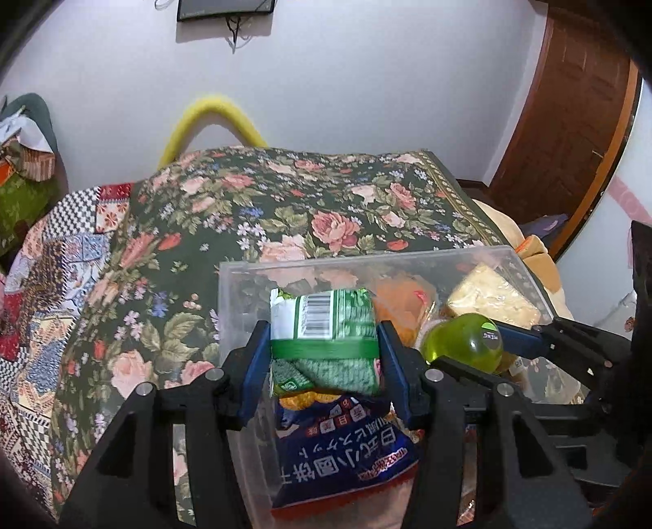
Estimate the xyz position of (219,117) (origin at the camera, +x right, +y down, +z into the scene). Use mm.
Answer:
(-481, -657, 918)

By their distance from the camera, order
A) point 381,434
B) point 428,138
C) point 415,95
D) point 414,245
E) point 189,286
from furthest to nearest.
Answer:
point 428,138
point 415,95
point 414,245
point 189,286
point 381,434

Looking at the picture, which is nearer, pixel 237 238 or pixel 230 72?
pixel 237 238

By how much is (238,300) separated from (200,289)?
0.281 feet

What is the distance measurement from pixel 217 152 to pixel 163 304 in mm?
363

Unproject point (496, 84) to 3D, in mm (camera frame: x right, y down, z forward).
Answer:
(1201, -1261, 1110)

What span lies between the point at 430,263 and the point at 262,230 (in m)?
0.162

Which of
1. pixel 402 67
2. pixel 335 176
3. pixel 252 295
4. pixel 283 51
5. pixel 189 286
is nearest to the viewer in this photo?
pixel 252 295

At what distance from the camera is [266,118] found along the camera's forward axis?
3.338 feet

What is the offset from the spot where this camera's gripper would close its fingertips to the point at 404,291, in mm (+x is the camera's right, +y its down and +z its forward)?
(47, -17, 16)

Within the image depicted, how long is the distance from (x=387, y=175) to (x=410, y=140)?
3.940 feet

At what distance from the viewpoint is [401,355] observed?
0.088m

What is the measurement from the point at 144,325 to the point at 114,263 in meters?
0.159

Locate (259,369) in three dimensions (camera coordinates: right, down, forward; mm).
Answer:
(-25, 41, 87)

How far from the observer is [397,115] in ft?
3.954

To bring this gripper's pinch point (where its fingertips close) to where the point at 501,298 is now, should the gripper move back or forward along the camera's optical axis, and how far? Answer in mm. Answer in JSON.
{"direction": "forward", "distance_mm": 25}

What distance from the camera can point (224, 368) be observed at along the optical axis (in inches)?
3.15

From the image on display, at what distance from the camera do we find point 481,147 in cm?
155.4

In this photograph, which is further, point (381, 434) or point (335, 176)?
point (335, 176)

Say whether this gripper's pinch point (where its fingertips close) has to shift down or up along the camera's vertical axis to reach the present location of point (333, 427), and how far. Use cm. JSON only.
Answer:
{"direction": "down", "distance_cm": 4.4}

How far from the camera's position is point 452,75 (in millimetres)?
1036

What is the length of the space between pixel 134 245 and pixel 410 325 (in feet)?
1.054

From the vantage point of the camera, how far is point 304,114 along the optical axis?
1.065 metres

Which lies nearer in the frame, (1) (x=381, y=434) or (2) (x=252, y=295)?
(1) (x=381, y=434)

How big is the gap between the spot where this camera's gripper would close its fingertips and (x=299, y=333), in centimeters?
3.4

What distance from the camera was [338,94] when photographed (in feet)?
3.376

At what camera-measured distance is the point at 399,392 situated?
7.4 centimetres
